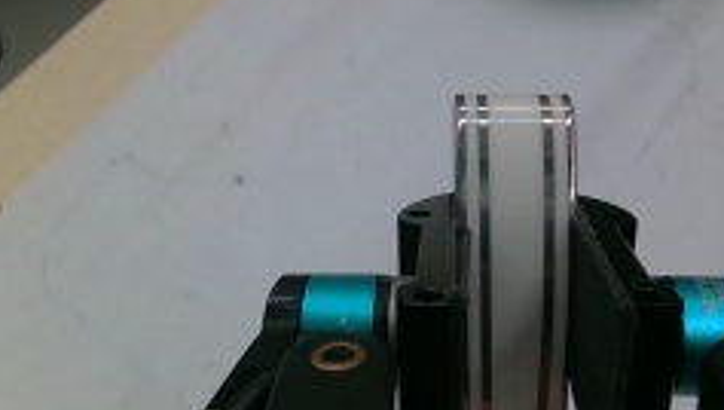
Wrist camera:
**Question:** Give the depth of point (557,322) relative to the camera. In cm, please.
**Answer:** 8.4 cm from the camera.

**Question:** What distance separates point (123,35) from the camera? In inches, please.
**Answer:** About 16.2 in from the camera.

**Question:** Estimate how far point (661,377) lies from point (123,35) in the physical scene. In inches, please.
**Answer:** Around 15.8 in.

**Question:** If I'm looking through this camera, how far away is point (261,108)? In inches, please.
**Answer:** Its depth is about 13.6 in.

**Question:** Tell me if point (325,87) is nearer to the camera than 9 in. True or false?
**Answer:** False.

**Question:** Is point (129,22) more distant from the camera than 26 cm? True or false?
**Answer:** True.

